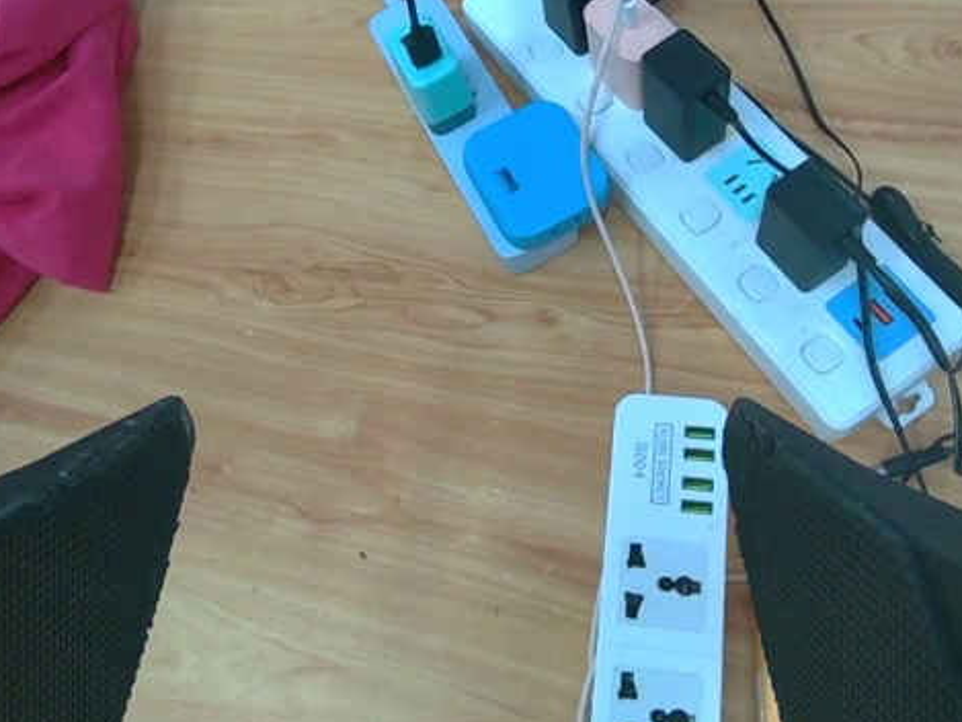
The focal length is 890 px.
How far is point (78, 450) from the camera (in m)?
0.115
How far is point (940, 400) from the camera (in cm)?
39.2
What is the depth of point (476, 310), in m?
0.449
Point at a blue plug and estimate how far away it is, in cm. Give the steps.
Pixel: (526, 179)
Edge pixels: (503, 114), (565, 237)
Span in pixels = √((565 − 503)² + (237 − 114)²) = 138 px
Physical span ≈ 7.0 cm
Distance from the camera = focal length × physical span ÷ span in pixels = 890 × 7.0 ÷ 138 = 45.1 cm
